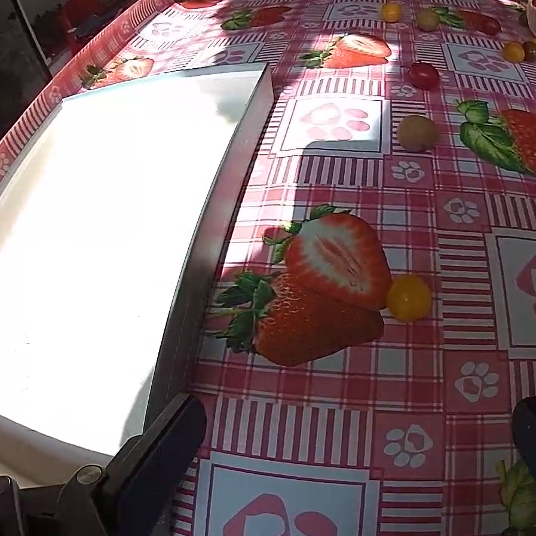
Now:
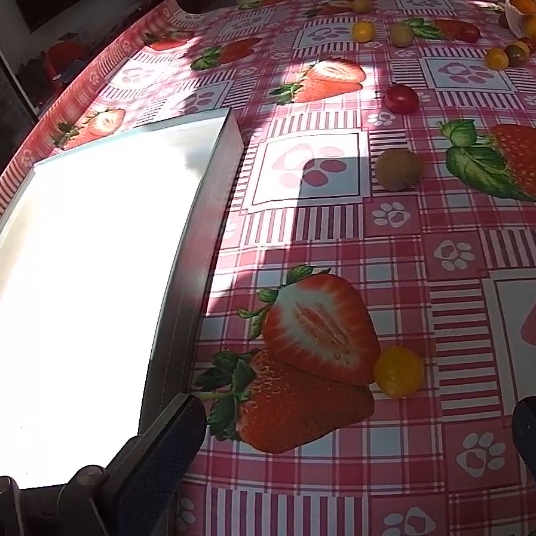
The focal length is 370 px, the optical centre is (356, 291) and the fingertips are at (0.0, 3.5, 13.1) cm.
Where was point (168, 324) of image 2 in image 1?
[198, 246]
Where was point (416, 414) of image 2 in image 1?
[420, 340]
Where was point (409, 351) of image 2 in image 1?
[417, 285]
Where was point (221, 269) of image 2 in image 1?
[248, 202]
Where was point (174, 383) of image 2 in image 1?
[197, 299]
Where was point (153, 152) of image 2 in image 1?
[187, 96]
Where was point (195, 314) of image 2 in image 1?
[222, 239]
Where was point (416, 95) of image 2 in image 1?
[438, 74]
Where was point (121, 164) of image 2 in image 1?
[153, 104]
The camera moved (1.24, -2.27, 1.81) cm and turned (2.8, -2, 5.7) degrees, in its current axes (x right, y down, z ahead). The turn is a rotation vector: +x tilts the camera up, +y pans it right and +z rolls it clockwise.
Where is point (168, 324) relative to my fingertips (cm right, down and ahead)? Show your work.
In image 1: (198, 246)
Lens distortion: too large to triangulate
Depth by eye ≈ 13.7 cm
Right of the camera ≈ -7.7 cm
Down from the camera ≈ 1.3 cm
From the fingertips = (right, down, depth) - fingertips = (-7.7, 1.3, 13.7) - (0.0, 3.5, 13.1) = (-7.7, -2.2, 0.6) cm
If I closed now, would that point be between the fingertips? no
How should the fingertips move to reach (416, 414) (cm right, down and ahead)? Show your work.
In image 1: (420, 340)
Lens distortion: too large to triangulate
Depth by eye ≈ 13.8 cm
Right of the camera ≈ 2.3 cm
Down from the camera ≈ 4.8 cm
From the fingertips = (right, down, depth) - fingertips = (2.3, 4.8, 13.8) - (0.0, 3.5, 13.1) = (2.3, 1.3, 0.7) cm
If I closed now, would that point be between the fingertips? maybe
